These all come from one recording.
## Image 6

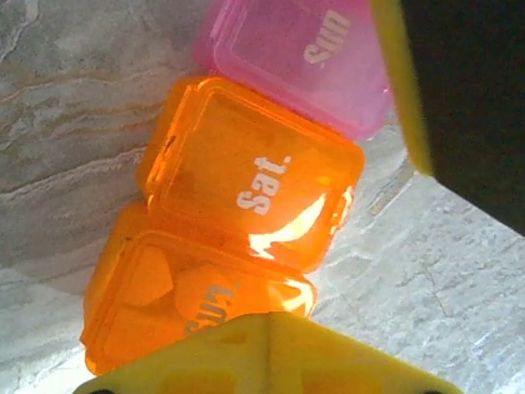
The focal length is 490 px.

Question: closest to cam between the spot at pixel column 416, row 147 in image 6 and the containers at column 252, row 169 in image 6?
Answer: The spot at pixel column 416, row 147 in image 6.

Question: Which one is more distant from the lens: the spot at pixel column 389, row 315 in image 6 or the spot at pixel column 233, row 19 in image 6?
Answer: The spot at pixel column 389, row 315 in image 6.

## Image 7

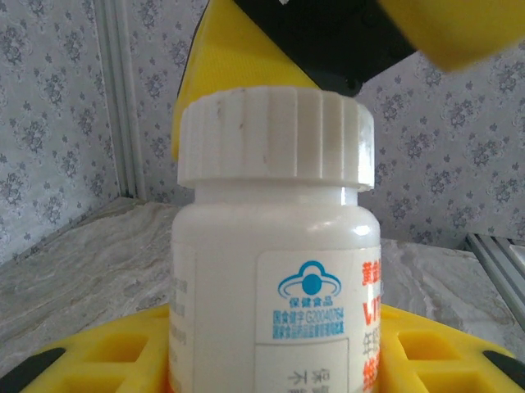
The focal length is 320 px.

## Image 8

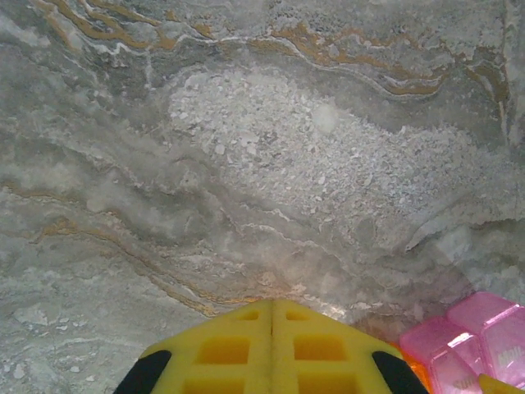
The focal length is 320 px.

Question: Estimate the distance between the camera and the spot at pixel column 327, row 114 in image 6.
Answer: 0.096 m.

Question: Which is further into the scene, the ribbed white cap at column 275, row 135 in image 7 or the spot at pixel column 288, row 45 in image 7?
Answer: The spot at pixel column 288, row 45 in image 7.

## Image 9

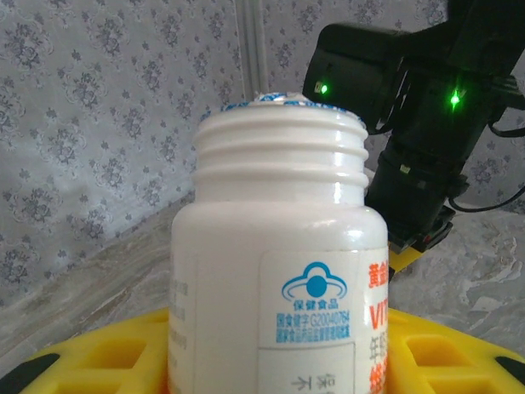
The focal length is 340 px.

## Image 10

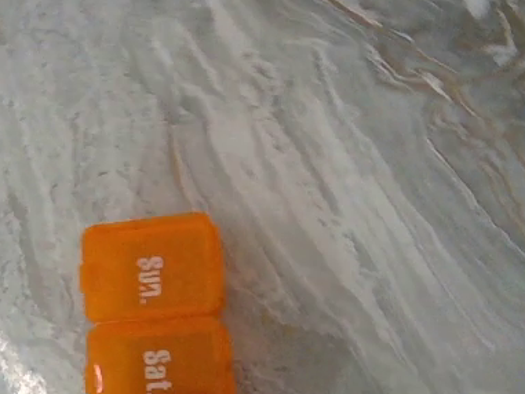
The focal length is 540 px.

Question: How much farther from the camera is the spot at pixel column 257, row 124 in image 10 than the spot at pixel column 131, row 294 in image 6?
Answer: 0.086 m.

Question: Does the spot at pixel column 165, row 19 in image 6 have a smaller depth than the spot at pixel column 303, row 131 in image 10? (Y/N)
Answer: Y.

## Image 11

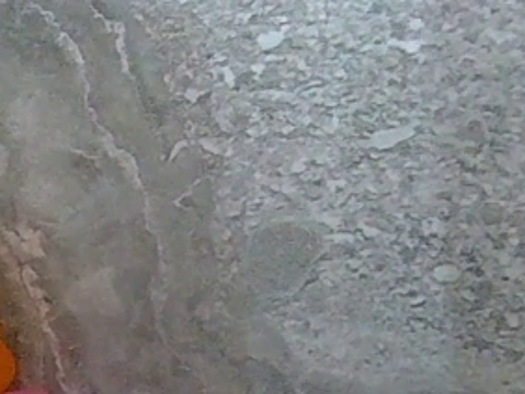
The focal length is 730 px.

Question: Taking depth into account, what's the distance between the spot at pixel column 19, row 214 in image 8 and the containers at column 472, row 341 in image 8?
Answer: 0.191 m.

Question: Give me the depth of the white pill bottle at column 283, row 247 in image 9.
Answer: 0.051 m.

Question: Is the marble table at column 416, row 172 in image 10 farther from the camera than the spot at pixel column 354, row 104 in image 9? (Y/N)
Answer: N.

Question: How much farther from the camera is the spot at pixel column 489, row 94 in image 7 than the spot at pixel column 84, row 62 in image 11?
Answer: 0.420 m.

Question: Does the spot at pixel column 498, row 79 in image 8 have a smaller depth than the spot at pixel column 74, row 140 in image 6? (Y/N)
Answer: N.

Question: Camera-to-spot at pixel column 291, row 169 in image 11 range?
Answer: 0.108 m.

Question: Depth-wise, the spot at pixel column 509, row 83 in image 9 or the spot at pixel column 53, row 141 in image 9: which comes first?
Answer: The spot at pixel column 509, row 83 in image 9.

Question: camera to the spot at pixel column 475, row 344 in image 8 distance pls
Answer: 0.142 m.

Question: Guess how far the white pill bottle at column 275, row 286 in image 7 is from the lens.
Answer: 0.049 m.

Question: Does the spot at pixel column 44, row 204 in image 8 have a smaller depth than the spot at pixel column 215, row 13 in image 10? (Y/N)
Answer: Y.

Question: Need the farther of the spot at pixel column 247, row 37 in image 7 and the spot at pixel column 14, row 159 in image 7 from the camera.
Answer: The spot at pixel column 14, row 159 in image 7.

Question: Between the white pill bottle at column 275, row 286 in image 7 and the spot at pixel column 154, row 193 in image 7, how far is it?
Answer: 0.752 m.

